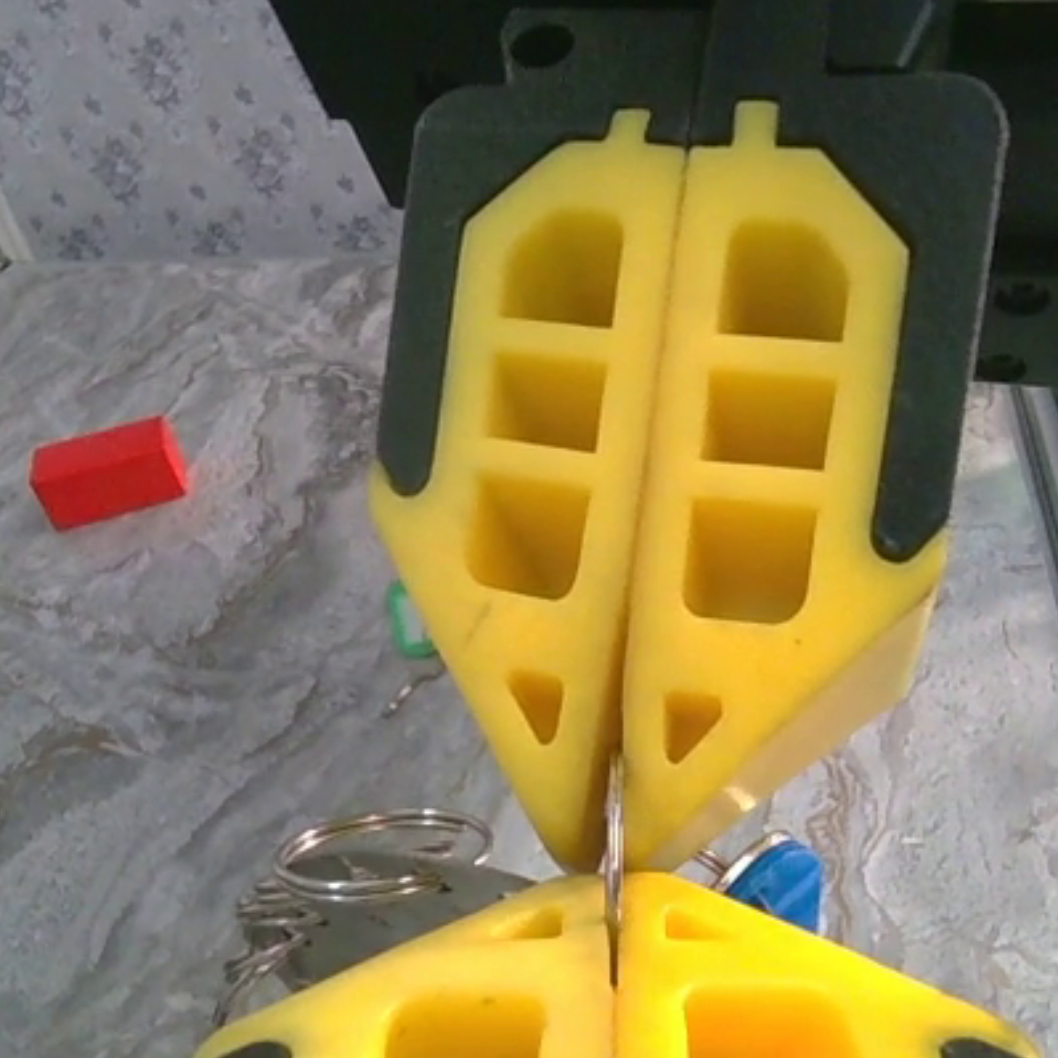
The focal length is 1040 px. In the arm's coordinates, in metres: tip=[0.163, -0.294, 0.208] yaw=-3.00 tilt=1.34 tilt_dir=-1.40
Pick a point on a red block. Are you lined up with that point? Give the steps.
Red block: pixel (88, 478)
Where the gripper would land if lowered straight down: (608, 936)
Offset right in the image ≈ -0.252 m
Offset up in the image ≈ 0.328 m
Image right, in the arm's axes = (cos(yaw), sin(yaw)) = (cos(-3.00), sin(-3.00)) = (-0.990, -0.141)
Image up, in the arm's axes = (-sin(yaw), cos(yaw)) = (0.141, -0.990)
Move = offset right * image right + offset up * image up = -0.252 * (-0.990, -0.141) + 0.328 * (0.141, -0.990) = (0.296, -0.289) m
Goal = tip + move = (0.163, -0.294) + (0.296, -0.289) = (0.459, -0.583) m
Length of the move = sqrt(0.296^2 + (-0.289)^2) = 0.414 m
Lined up (within 0.02 m)? 0.414 >= 0.02, so no
